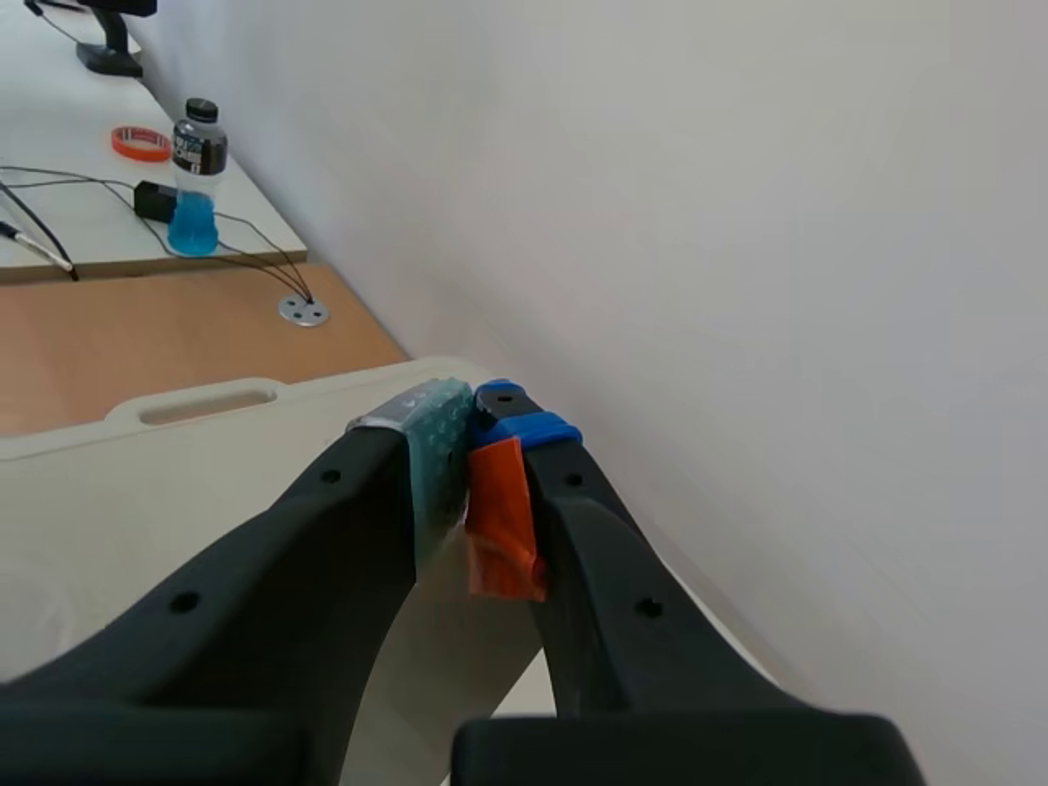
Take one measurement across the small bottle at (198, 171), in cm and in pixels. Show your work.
Actual span ≈ 22.4 cm
Edge pixels: (194, 255), (202, 99)
Span in pixels = √((202 − 194)² + (255 − 99)²) = 156 px
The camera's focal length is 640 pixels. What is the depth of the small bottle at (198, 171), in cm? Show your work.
Distance from the camera = focal length × actual span / span in pixels = 640 × 22.4 / 156 = 91.9 cm
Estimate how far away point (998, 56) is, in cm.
43.3
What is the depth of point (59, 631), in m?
0.345
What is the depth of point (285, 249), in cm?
104.4
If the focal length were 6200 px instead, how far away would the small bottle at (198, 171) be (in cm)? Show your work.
Distance from the camera = focal length × actual span / span in pixels = 6200 × 22.4 / 156 = 890.3 cm
